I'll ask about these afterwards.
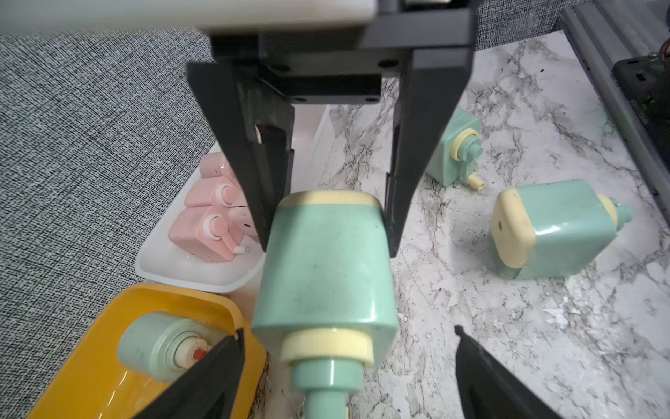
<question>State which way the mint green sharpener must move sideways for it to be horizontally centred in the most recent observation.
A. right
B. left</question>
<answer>B. left</answer>
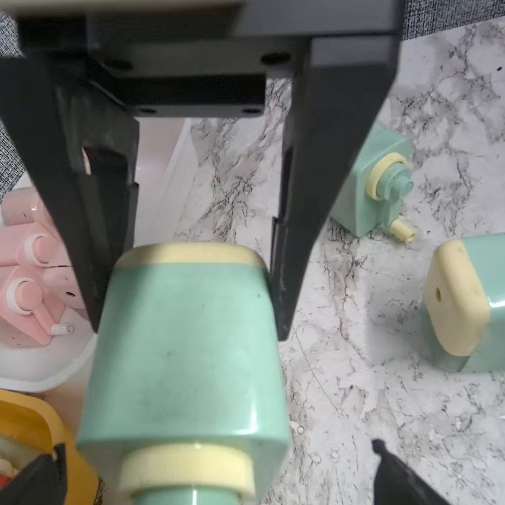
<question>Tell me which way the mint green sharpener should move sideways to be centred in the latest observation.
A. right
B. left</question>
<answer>B. left</answer>
